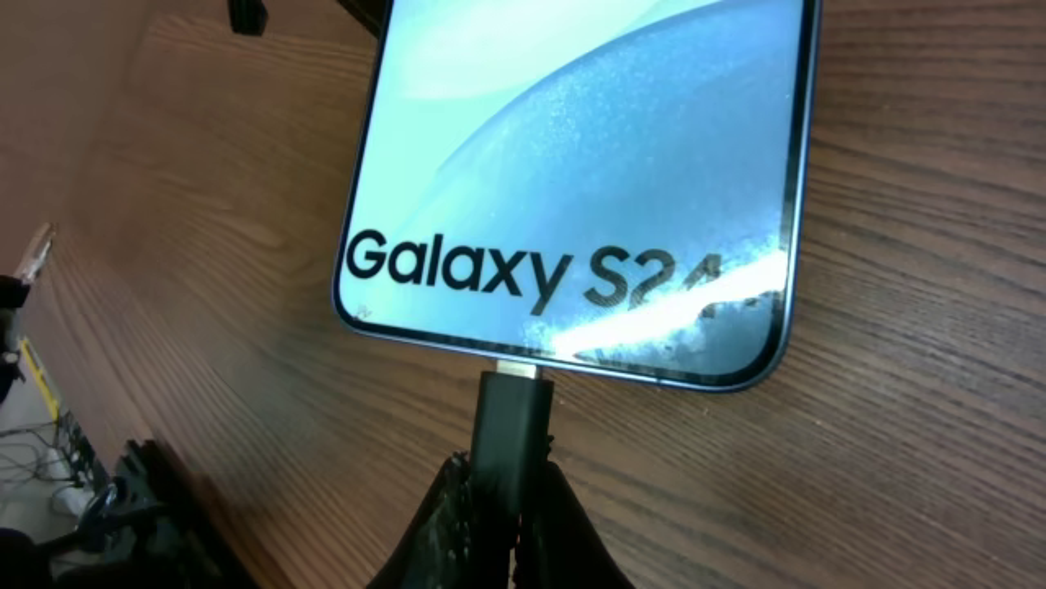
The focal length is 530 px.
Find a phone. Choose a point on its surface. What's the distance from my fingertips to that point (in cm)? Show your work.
Where the fingertips would meet: at (517, 487), depth ≈ 9.5 cm
Phone: at (576, 211), depth ≈ 8.1 cm
Forward = object depth - fingertip depth = 8.1 - 9.5 = -1.4 cm
Right of the fingertips ≈ 0.9 cm
Down from the fingertips ≈ -4.7 cm
Distance = sqrt(forward^2 + right^2 + down^2) = sqrt((-1.4)^2 + 0.9^2 + (-4.7)^2) = 5.0 cm
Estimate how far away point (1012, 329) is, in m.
0.184
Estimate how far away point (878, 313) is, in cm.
20.4
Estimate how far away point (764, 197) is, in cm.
7.2
